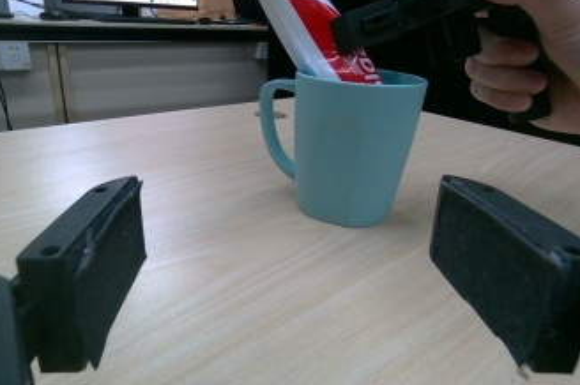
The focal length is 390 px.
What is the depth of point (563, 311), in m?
0.063
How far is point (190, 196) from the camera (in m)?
0.304
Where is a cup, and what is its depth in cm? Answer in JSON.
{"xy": [354, 117], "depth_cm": 23.6}
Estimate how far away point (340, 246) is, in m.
0.246
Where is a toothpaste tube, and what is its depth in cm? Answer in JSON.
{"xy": [299, 9], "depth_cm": 25.1}
